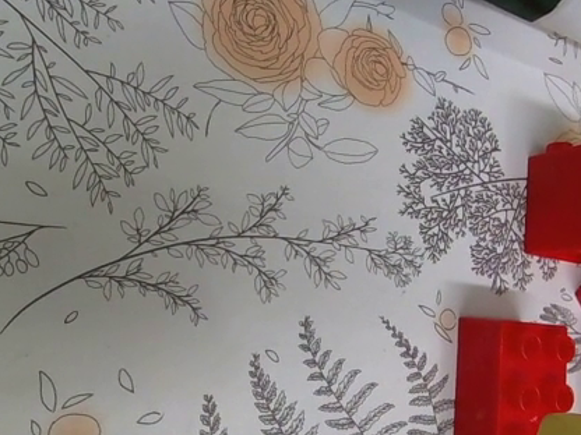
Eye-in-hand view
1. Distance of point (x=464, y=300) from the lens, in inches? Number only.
8
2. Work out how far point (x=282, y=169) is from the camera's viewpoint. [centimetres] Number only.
17
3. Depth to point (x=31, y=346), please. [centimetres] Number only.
13
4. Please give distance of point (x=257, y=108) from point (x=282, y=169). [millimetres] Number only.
20
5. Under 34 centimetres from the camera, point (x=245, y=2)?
yep
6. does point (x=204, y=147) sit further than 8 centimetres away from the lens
yep
